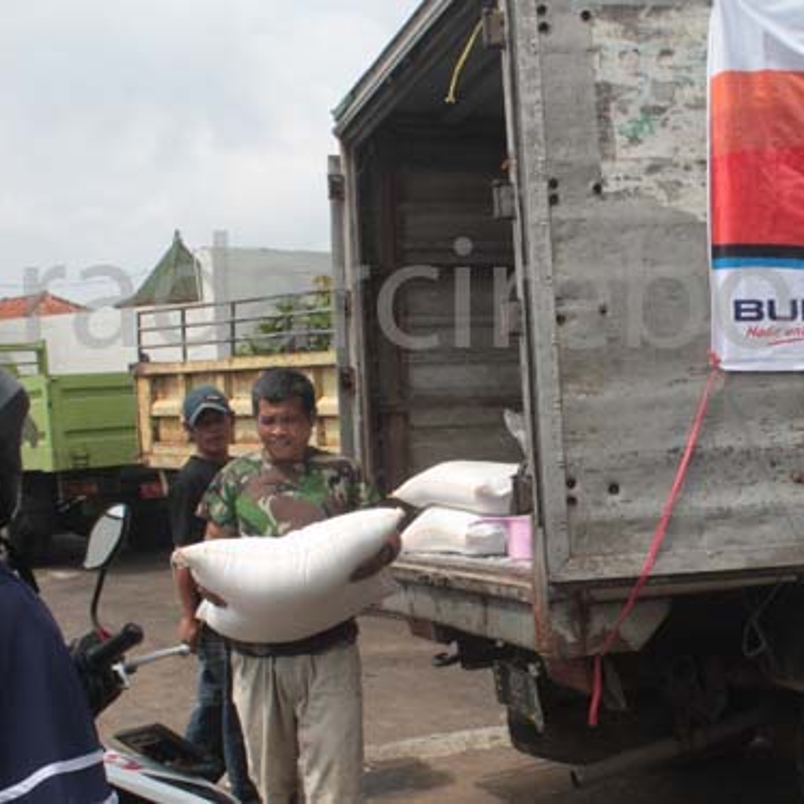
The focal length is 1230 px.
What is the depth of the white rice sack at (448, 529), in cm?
435.9
